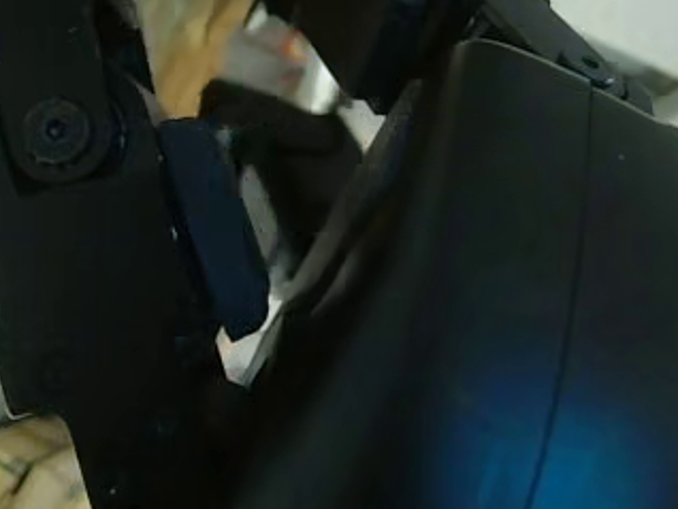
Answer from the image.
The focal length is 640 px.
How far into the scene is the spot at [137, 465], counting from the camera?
7 cm from the camera.
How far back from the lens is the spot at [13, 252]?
Estimated at 7 cm.
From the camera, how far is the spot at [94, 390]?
Estimated at 7 cm.
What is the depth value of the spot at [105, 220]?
7 cm or so.
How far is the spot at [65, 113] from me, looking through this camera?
Looks like 7 cm.
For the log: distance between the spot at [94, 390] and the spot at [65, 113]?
Best guess: 3 cm.
